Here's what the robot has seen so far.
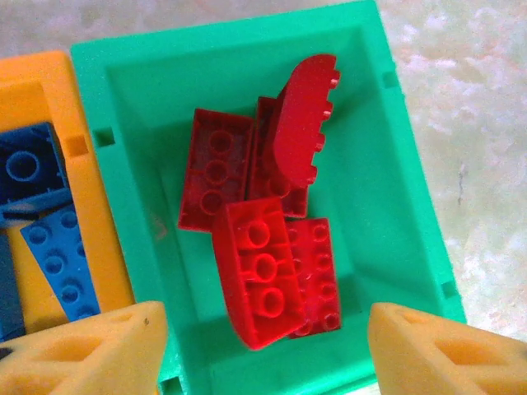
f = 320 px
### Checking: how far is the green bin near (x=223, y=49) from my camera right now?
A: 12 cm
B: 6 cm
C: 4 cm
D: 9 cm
A: 12 cm

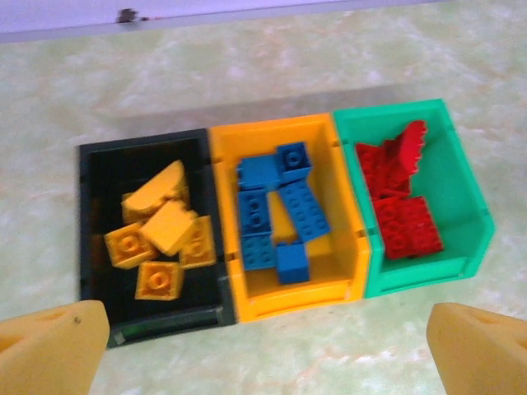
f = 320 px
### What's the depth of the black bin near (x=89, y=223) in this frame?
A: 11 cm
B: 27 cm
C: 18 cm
B: 27 cm

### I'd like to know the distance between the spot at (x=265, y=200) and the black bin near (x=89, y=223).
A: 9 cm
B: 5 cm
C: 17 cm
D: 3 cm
C: 17 cm

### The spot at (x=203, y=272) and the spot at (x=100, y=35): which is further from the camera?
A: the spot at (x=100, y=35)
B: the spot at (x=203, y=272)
A: the spot at (x=100, y=35)

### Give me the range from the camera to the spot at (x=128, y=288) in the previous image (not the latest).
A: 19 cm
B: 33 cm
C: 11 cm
C: 11 cm

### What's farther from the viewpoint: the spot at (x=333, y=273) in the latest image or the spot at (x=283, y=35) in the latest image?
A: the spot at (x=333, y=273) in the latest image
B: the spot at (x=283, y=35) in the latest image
B: the spot at (x=283, y=35) in the latest image

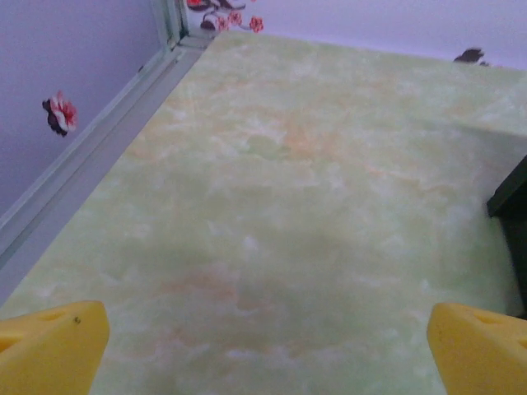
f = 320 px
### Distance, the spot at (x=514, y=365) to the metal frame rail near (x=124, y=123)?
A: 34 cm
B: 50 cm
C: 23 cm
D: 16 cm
A: 34 cm

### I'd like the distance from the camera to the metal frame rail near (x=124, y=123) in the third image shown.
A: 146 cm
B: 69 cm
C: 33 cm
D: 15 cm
C: 33 cm

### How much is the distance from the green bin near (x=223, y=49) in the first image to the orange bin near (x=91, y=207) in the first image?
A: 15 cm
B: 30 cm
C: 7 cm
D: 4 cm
C: 7 cm

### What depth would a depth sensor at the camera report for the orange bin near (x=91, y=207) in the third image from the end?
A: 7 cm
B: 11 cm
B: 11 cm

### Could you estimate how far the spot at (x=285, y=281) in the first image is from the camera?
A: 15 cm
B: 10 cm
A: 15 cm

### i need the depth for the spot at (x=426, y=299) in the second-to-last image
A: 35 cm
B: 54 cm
A: 35 cm

